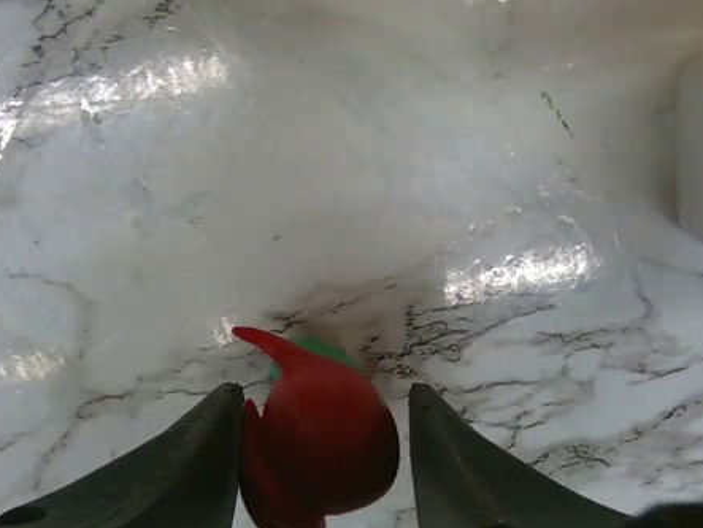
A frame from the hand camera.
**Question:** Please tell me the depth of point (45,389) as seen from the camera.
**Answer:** roughly 174 mm

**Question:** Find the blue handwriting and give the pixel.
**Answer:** not in the image

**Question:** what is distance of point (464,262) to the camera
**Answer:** roughly 163 mm

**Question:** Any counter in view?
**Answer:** yes

